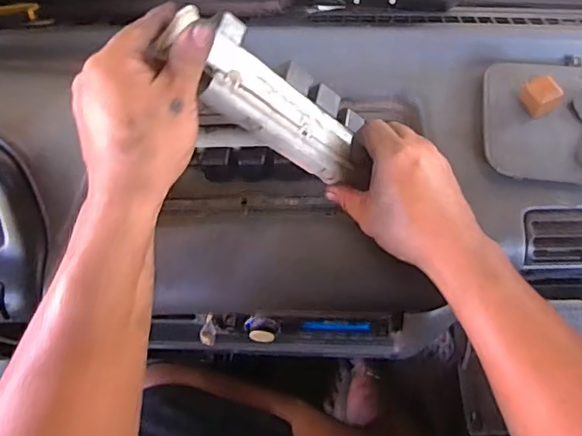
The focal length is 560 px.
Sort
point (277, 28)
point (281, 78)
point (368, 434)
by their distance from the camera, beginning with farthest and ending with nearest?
1. point (368, 434)
2. point (277, 28)
3. point (281, 78)

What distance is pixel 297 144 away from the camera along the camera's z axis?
1.580 ft

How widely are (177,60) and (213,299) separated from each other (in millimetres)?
213

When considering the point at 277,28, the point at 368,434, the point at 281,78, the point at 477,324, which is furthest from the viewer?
the point at 368,434

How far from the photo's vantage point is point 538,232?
1.662 feet

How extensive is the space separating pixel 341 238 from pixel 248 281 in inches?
3.50

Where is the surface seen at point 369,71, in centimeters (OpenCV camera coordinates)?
(8.7, -16.1, 58.7)

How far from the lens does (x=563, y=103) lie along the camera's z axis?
0.51 metres

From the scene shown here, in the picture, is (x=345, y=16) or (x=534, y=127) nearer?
(x=534, y=127)

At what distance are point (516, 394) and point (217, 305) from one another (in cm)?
24.8

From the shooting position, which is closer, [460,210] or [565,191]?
[460,210]

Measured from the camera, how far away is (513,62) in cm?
54.2

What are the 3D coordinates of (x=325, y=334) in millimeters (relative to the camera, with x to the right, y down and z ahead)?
(39, 116, 602)

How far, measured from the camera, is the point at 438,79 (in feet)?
1.85

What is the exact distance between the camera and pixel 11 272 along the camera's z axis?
1.717 ft

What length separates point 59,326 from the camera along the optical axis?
1.242 ft

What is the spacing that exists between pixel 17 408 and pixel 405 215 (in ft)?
0.94

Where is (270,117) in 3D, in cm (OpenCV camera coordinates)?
(-1.6, -8.6, 46.2)

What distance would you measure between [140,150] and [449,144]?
11.91 inches

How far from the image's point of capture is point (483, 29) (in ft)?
1.82

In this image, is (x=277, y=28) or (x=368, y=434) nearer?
(x=277, y=28)

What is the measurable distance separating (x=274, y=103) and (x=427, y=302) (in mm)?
209

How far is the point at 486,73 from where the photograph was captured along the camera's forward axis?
540 mm
